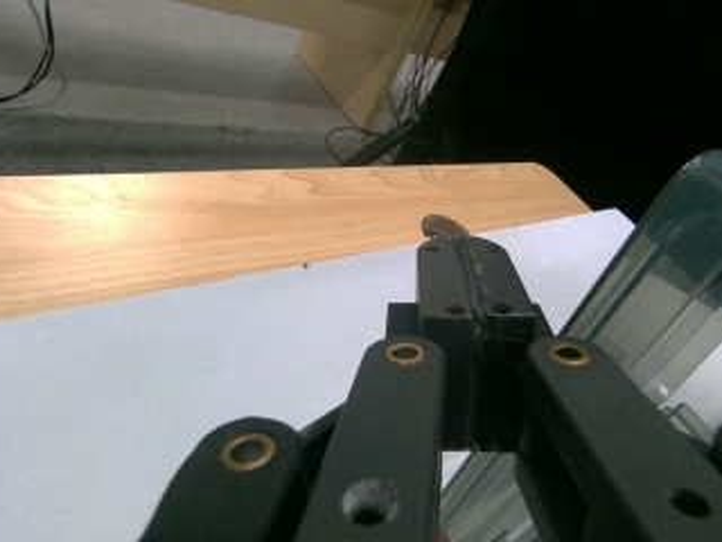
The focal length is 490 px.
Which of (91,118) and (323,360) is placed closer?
(323,360)

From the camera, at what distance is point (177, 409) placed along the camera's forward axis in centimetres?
18.6

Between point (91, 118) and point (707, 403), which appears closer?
point (707, 403)

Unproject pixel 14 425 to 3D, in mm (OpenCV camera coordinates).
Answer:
(-109, 49, 164)

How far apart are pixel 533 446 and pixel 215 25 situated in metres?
2.29

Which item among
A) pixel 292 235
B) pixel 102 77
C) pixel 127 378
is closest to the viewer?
pixel 127 378

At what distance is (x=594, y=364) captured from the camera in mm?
68

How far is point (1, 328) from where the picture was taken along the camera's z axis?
0.603ft

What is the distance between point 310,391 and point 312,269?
2.87 inches

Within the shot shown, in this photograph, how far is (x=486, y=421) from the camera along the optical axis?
8.1 centimetres

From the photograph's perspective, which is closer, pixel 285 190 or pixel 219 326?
pixel 219 326

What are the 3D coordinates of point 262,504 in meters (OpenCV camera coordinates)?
(-0.010, 0.024, 0.051)

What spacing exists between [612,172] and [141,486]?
1061mm

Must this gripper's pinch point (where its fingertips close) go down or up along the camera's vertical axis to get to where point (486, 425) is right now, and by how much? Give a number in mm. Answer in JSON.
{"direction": "down", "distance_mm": 19}

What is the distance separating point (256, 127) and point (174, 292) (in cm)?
153.4

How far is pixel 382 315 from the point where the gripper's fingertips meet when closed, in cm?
14.8

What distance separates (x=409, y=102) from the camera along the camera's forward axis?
70.65 inches

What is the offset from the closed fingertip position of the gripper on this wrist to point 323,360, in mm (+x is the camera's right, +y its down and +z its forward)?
(-37, 33, 114)

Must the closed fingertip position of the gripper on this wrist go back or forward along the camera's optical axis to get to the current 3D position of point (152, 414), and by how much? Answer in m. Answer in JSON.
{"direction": "forward", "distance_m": 0.070}

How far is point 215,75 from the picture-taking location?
5.826ft

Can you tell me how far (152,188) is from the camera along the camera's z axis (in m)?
0.29

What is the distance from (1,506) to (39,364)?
0.05 m

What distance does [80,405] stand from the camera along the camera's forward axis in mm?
175

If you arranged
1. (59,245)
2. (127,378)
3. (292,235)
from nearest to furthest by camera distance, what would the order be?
(127,378), (59,245), (292,235)

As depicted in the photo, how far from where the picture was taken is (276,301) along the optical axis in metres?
0.24

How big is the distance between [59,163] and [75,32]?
64.6 centimetres

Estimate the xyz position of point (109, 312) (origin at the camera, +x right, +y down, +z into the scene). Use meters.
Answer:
(-0.099, 0.017, 0.203)
